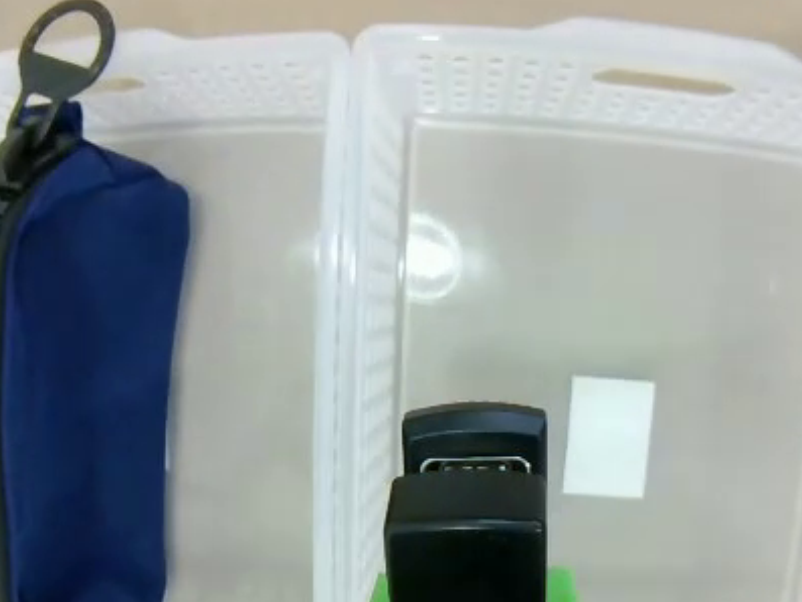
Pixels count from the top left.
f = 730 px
Q: The navy pouch — depth? Round it.
A: 9 inches
Q: The small white label at [609, 435] — how long is it? Round it.
A: 2 inches
Q: Quick one: is the small white label at [609, 435] under 1.8 inches wide? Yes or no?
A: Yes
